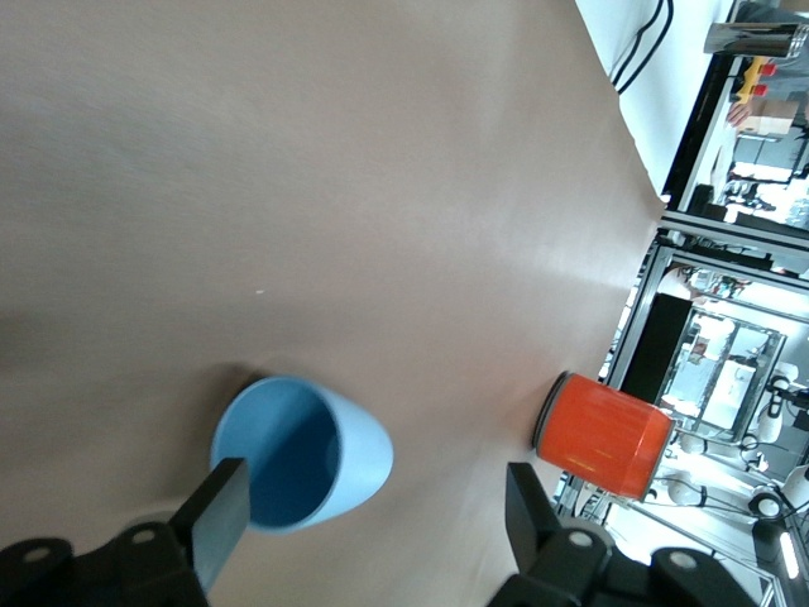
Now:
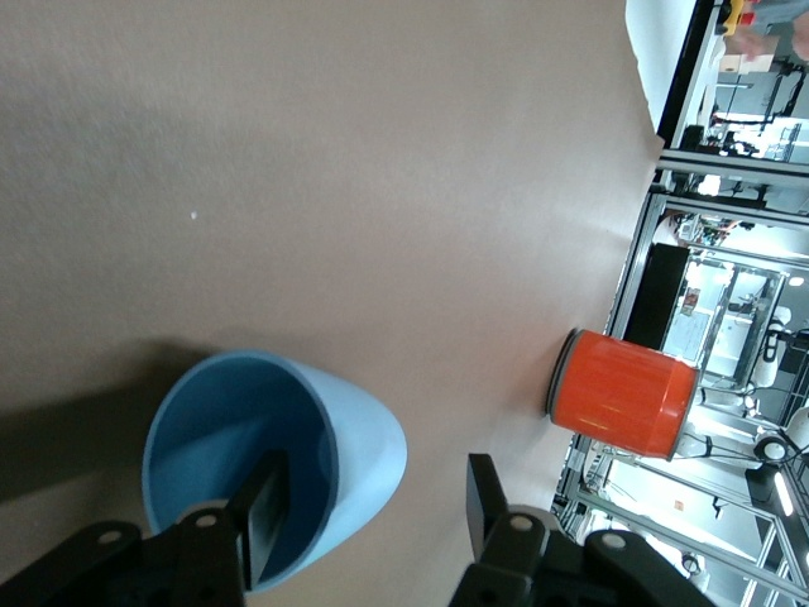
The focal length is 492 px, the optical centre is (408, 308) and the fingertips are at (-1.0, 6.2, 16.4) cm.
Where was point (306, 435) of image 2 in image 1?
[320, 438]
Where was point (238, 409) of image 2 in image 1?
[279, 416]
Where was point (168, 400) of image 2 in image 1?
[231, 407]
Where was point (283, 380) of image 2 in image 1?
[311, 398]
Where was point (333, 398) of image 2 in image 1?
[344, 415]
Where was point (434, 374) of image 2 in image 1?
[425, 405]
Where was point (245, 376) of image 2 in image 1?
[286, 393]
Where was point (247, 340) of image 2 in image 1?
[287, 369]
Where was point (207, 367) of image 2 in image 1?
[260, 386]
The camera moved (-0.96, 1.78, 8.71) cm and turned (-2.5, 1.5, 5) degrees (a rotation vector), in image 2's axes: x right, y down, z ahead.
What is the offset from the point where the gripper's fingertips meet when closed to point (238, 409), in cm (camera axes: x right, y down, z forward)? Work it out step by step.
In image 1: (279, 416)
Lens distortion: small
Without the rotation = (279, 416) rotated by (2.5, -1.5, -5) degrees = (275, 406)
Parallax in x = 275 - 238 = 37 px
Pixels from centre = 275 - 408 = -133 px
Depth = (focal length · move right - pixels from centre · move ahead) / parallax = (492 · (-0.96) - (-133) · 8.71) / 37 = (-472.32 - (-1158.43)) / 37 = 686.11 / 37 = 18.5 cm
Right of the camera = (x - centre x) · depth / focal length = (238 - 408) · 18.5 / 492 = -6.4 cm
Down from the camera = (y - centre y) · depth / focal length = (409 - 308) · 18.5 / 492 = 3.8 cm
From the fingertips = (right, down, depth) - fingertips = (-6.4, 3.8, 18.5) - (-1.0, 6.2, 16.4) = (-5.4, -2.4, 2.1) cm
Between the fingers? no
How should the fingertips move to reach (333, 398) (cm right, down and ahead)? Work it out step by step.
In image 1: (344, 415)
Lens distortion: small
Without the rotation = (344, 415) rotated by (2.5, -1.5, -5) degrees = (340, 399)
Parallax in x = 340 - 333 = 7 px, too small to triangulate
Depth by eye ≈ 15.2 cm
Right of the camera = (x - centre x) · depth / focal length = (333 - 408) · 15.2 / 492 = -2.3 cm
Down from the camera = (y - centre y) · depth / focal length = (398 - 308) · 15.2 / 492 = 2.8 cm
From the fingertips = (right, down, depth) - fingertips = (-2.3, 2.8, 15.2) - (-1.0, 6.2, 16.4) = (-1.3, -3.4, -1.2) cm
Between the fingers? no
